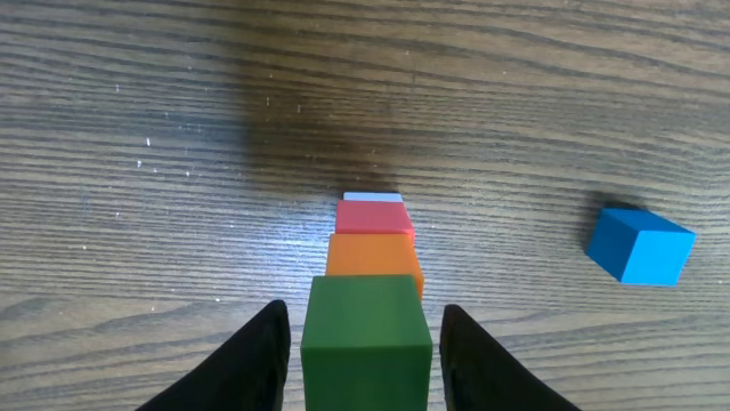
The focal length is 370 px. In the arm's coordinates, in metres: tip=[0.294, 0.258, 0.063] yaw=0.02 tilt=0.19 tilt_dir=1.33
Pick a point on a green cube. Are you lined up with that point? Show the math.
Green cube: at (365, 331)
Where the gripper would land: (364, 324)
Error right in the image ≈ -0.001 m
Error up in the image ≈ 0.012 m
Image right, in the arm's axes = (cos(yaw), sin(yaw)) = (cos(0.02), sin(0.02)) = (1.000, 0.020)
Image up, in the arm's axes = (-sin(yaw), cos(yaw)) = (-0.020, 1.000)
Move = error right · image right + error up · image up = -0.001 · (1.000, 0.020) + 0.012 · (-0.020, 1.000) = (-0.001, 0.012) m
New position = tip + move = (0.294, 0.258) + (-0.001, 0.012) = (0.293, 0.270) m
Length of the move = √((-0.001)² + 0.012²) = 0.012 m
Lined up (within 0.02 m)? 0.012 < 0.02, so yes
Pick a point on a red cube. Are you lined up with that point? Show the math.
Red cube: at (372, 215)
Where the gripper would land: (364, 324)
Error right in the image ≈ 0.004 m
Error up in the image ≈ 0.017 m
Image right, in the arm's axes = (cos(yaw), sin(yaw)) = (cos(0.02), sin(0.02)) = (1.000, 0.020)
Image up, in the arm's axes = (-sin(yaw), cos(yaw)) = (-0.020, 1.000)
Move = error right · image right + error up · image up = 0.004 · (1.000, 0.020) + 0.017 · (-0.020, 1.000) = (0.004, 0.017) m
New position = tip + move = (0.294, 0.258) + (0.004, 0.017) = (0.298, 0.275) m
Length of the move = √(0.004² + 0.017²) = 0.017 m
Lined up (within 0.02 m)? 0.017 < 0.02, so yes
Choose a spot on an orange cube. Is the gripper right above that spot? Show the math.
Orange cube: at (371, 254)
Where the gripper would land: (364, 324)
Error right in the image ≈ 0.002 m
Error up in the image ≈ 0.015 m
Image right, in the arm's axes = (cos(yaw), sin(yaw)) = (cos(0.02), sin(0.02)) = (1.000, 0.020)
Image up, in the arm's axes = (-sin(yaw), cos(yaw)) = (-0.020, 1.000)
Move = error right · image right + error up · image up = 0.002 · (1.000, 0.020) + 0.015 · (-0.020, 1.000) = (0.002, 0.015) m
New position = tip + move = (0.294, 0.258) + (0.002, 0.015) = (0.296, 0.273) m
Length of the move = √(0.002² + 0.015²) = 0.015 m
Lined up (within 0.02 m)? 0.015 < 0.02, so yes
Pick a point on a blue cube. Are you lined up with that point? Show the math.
Blue cube: at (638, 242)
Where the gripper would land: (364, 324)
Error right in the image ≈ 0.117 m
Error up in the image ≈ 0.001 m
Image right, in the arm's axes = (cos(yaw), sin(yaw)) = (cos(0.02), sin(0.02)) = (1.000, 0.020)
Image up, in the arm's axes = (-sin(yaw), cos(yaw)) = (-0.020, 1.000)
Move = error right · image right + error up · image up = 0.117 · (1.000, 0.020) + 0.001 · (-0.020, 1.000) = (0.117, 0.003) m
New position = tip + move = (0.294, 0.258) + (0.117, 0.003) = (0.411, 0.261) m
Length of the move = √(0.117² + 0.003²) = 0.117 m
Lined up (within 0.02 m)? 0.117 ≥ 0.02, so no
